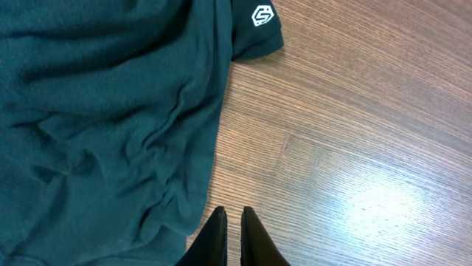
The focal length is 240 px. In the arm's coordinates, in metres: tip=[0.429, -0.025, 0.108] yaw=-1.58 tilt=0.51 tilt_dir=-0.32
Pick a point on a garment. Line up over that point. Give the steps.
Garment: pixel (115, 63)
Spot straight below the gripper: (212, 175)
Error right in the picture ≈ -0.064 m
Error up in the picture ≈ 0.076 m
Picture right, in the arm's axes = (cos(yaw), sin(yaw)) = (cos(-1.58), sin(-1.58)) = (-0.009, -1.000)
Picture up, in the arm's axes = (-sin(yaw), cos(yaw)) = (1.000, -0.009)
Move = error right × picture right + error up × picture up = -0.064 × (-0.009, -1.000) + 0.076 × (1.000, -0.009) = (0.077, 0.063) m
Goal = tip + move = (0.429, -0.025) + (0.077, 0.063) = (0.506, 0.038) m
Length of the move = √(0.077² + 0.063²) = 0.099 m
Lined up before moving (within 0.02 m)? 0.099 ≥ 0.02, so no
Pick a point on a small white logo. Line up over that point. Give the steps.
Small white logo: pixel (262, 15)
Spot straight below the gripper: (212, 175)
Error right in the picture ≈ 0.039 m
Error up in the picture ≈ 0.135 m
Picture right, in the arm's axes = (cos(yaw), sin(yaw)) = (cos(-1.58), sin(-1.58)) = (-0.009, -1.000)
Picture up, in the arm's axes = (-sin(yaw), cos(yaw)) = (1.000, -0.009)
Move = error right × picture right + error up × picture up = 0.039 × (-0.009, -1.000) + 0.135 × (1.000, -0.009) = (0.135, -0.040) m
Goal = tip + move = (0.429, -0.025) + (0.135, -0.040) = (0.564, -0.065) m
Length of the move = √(0.135² + (-0.040)²) = 0.141 m
Lined up before moving (within 0.02 m)? 0.141 ≥ 0.02, so no
